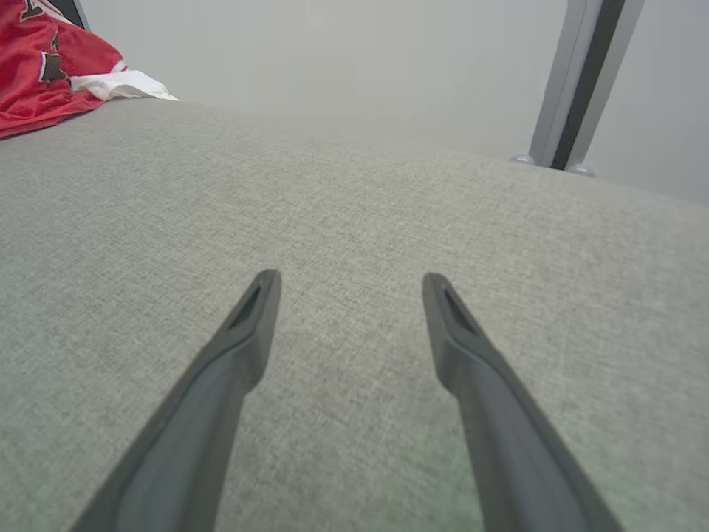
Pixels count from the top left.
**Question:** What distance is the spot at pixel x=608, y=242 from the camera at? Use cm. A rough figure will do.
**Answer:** ~17 centimeters

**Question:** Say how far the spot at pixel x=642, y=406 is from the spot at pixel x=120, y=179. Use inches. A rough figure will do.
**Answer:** ~11 inches

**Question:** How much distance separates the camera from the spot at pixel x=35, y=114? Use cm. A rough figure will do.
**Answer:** ~33 centimeters

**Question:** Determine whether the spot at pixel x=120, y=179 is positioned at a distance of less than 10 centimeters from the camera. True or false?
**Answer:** false

